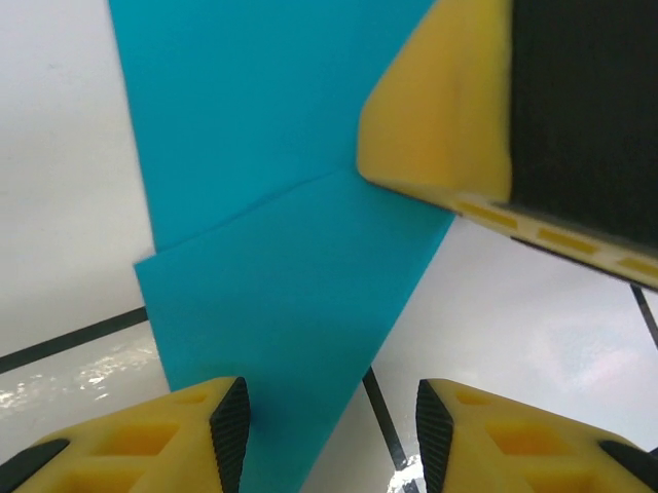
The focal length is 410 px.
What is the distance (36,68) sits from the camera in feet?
0.370

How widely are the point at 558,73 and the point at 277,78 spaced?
0.311 feet

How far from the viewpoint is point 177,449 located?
0.062m

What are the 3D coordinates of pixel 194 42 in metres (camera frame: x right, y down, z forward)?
(-0.040, -0.062, 0.121)

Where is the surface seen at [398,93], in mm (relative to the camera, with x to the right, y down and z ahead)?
(12, -27, 71)

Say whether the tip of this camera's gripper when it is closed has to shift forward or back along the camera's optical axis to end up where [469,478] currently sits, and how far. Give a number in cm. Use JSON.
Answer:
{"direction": "back", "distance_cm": 3.1}

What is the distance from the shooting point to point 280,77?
12.5 cm

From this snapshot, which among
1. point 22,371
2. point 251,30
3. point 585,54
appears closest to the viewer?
point 585,54

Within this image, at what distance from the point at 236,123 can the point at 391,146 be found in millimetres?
63

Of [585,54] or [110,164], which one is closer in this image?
[585,54]

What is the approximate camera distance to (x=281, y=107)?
0.405 ft

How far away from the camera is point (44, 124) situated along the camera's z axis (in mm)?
111

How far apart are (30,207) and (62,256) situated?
0.61 inches

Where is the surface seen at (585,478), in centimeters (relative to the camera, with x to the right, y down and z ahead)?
(3.7, 3.3, 5.7)

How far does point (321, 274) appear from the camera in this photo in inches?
4.65

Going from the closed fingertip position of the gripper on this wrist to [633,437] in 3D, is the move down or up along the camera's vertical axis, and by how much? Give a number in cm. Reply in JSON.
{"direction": "down", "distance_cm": 2.7}

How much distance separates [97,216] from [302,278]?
2.32 inches

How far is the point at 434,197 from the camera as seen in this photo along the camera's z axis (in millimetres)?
82

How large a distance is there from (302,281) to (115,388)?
0.185 feet

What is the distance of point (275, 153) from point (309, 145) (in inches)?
0.43

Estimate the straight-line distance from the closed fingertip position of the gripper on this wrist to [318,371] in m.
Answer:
0.021

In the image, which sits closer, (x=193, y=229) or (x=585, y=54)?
(x=585, y=54)

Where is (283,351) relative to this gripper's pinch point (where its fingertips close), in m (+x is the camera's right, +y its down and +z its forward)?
(-0.014, -0.006, 0.020)

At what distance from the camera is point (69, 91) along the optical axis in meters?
0.114

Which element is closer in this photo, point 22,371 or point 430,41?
point 430,41

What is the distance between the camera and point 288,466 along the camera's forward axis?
0.357 ft

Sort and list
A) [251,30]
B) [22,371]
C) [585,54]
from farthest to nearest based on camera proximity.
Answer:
[251,30]
[22,371]
[585,54]
